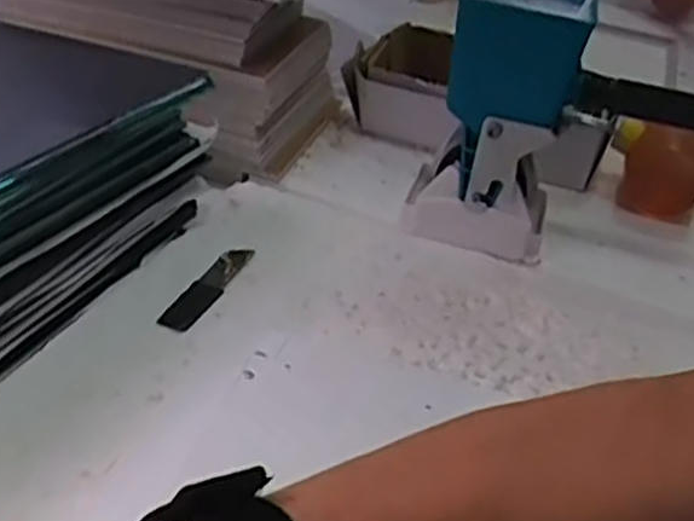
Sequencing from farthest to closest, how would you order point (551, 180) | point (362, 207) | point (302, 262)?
point (551, 180), point (362, 207), point (302, 262)

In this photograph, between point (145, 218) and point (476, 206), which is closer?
point (145, 218)

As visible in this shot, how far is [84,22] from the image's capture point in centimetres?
73.6

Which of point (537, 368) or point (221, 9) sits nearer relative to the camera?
point (537, 368)

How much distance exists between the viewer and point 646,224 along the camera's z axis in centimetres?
74.0

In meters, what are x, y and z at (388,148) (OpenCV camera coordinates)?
(0.040, -0.107, 0.820)

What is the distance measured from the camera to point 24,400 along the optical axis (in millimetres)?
448

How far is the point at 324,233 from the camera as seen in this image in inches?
25.68

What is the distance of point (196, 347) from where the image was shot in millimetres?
500

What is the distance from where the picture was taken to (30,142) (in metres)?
0.90

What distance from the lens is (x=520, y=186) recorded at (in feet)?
2.08

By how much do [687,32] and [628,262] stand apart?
956 millimetres

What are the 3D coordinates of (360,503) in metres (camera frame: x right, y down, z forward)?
(0.003, 0.060, 0.213)

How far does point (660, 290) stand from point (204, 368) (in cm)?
35.5

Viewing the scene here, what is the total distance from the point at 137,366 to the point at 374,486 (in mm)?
288

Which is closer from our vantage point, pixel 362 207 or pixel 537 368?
pixel 537 368

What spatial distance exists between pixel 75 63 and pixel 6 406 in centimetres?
41.1

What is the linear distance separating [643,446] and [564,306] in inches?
14.05

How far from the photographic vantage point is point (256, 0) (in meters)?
0.69

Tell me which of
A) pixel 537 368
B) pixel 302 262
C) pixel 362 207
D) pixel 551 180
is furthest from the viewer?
pixel 551 180

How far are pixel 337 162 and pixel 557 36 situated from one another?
9.91 inches

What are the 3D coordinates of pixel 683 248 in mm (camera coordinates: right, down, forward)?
(275, -10, 709)

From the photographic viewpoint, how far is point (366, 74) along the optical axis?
803 millimetres
